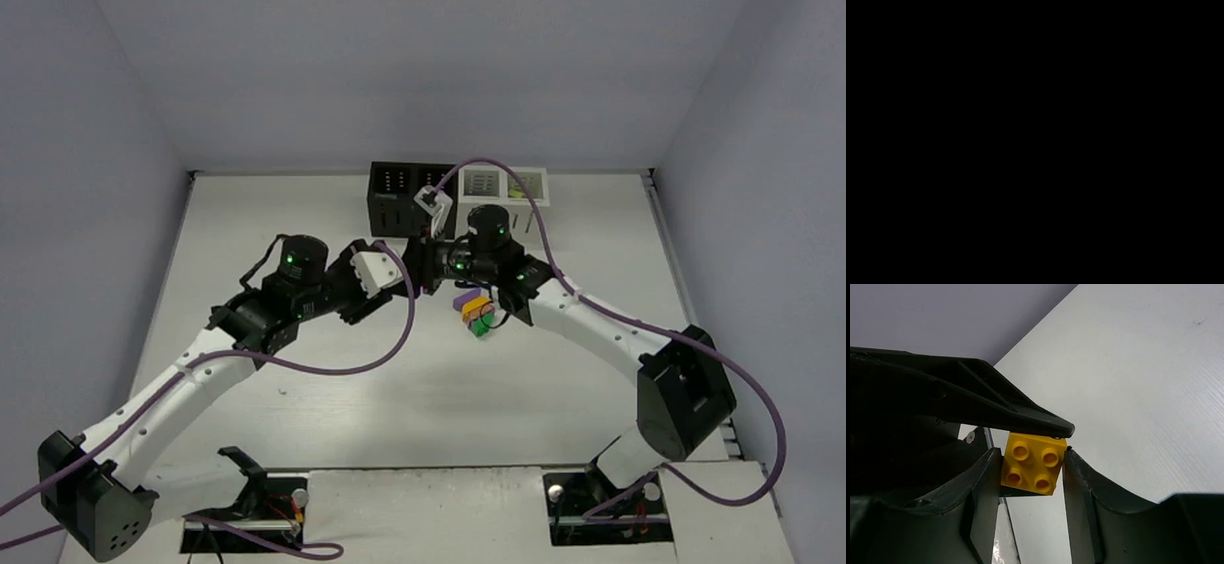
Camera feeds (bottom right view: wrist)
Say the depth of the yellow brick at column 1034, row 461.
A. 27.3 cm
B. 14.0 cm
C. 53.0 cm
B

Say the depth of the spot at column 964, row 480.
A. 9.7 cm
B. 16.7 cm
A

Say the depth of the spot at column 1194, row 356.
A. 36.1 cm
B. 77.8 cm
A

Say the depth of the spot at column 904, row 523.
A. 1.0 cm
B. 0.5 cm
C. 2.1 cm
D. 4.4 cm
D

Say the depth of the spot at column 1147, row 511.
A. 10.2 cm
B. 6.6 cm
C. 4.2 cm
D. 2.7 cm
C

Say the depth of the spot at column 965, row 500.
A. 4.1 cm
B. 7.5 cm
B

